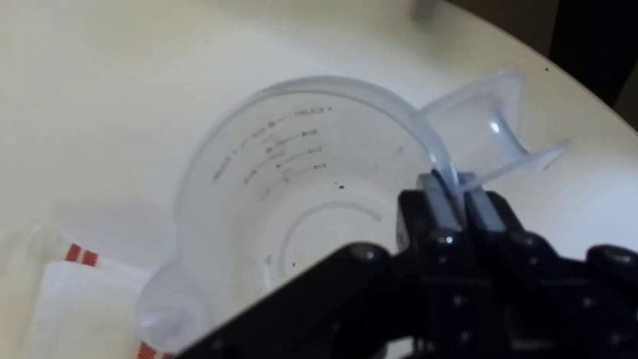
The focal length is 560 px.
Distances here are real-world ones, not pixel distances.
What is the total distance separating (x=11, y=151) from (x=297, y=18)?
0.855 ft

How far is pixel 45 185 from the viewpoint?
1.469 ft

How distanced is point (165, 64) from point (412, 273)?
35.8cm

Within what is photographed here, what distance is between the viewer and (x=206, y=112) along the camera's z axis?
413 mm

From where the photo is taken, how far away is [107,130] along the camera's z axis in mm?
440

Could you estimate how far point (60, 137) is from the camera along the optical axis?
0.453m

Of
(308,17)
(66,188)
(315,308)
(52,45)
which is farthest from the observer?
(52,45)

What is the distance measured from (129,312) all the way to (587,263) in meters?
0.293

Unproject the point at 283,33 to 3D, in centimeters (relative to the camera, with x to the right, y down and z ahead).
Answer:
(-2.5, -10.6, 40.5)

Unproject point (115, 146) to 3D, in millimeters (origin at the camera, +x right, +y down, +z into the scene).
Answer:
(-154, -26, 433)

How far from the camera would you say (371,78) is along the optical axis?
37.4 cm

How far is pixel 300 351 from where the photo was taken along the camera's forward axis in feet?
0.324

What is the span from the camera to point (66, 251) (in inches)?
14.83

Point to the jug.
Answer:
(312, 158)

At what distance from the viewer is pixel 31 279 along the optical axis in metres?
0.396

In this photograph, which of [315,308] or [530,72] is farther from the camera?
[530,72]

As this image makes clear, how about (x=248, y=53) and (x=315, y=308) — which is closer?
(x=315, y=308)
